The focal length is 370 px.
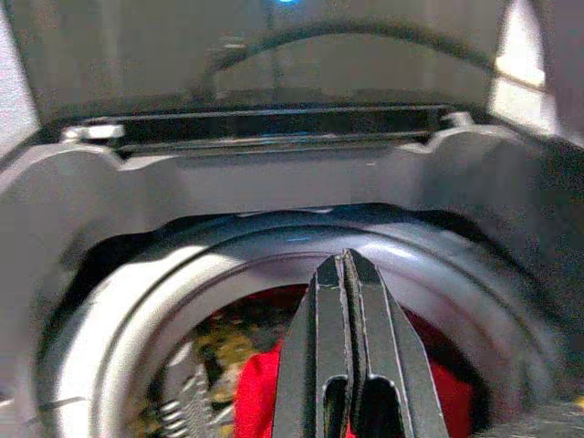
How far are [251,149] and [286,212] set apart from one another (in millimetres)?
93

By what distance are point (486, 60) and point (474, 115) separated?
0.053m

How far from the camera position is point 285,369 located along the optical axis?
0.236 ft

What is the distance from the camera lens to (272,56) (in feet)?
1.090

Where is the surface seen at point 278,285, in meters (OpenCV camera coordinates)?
(-0.020, 0.084, 0.465)

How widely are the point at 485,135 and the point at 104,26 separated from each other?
33.8 cm

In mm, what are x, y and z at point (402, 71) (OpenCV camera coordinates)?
(104, -141, 357)

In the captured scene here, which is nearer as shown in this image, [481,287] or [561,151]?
[561,151]

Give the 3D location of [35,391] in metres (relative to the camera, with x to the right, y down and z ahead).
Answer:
(-0.176, 0.118, 0.252)

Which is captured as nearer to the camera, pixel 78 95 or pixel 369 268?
pixel 369 268

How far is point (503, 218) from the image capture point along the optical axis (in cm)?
34.6

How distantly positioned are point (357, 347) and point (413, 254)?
0.375 meters

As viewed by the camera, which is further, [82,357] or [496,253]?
[496,253]

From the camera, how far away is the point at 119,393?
0.312 m

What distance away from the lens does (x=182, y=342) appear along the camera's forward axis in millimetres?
446

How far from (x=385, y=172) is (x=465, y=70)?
126 mm

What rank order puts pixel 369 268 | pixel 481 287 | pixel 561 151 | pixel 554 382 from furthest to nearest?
1. pixel 481 287
2. pixel 554 382
3. pixel 561 151
4. pixel 369 268

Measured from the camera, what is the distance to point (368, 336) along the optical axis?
0.244 ft

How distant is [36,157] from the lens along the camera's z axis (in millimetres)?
283

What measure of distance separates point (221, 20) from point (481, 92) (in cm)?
26.0

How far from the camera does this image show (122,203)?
0.333 metres

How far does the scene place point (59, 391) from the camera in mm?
276

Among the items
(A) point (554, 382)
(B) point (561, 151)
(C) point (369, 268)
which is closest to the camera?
(C) point (369, 268)
